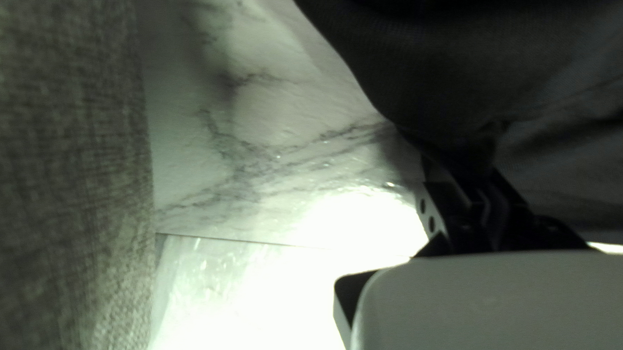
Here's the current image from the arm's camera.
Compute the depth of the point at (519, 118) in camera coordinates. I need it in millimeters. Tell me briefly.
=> The point at (519, 118) has a depth from the camera of 138 mm.
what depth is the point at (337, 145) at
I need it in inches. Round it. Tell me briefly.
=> The z-distance from the camera to the point at (337, 145) is 6 in.
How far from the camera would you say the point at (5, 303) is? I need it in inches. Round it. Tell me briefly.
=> Looking through the camera, the point at (5, 303) is about 2 in away.
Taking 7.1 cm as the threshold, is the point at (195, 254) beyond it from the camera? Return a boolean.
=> true
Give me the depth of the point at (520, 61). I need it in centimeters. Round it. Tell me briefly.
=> The camera is separated from the point at (520, 61) by 12 cm.
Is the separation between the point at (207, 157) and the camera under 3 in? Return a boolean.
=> false
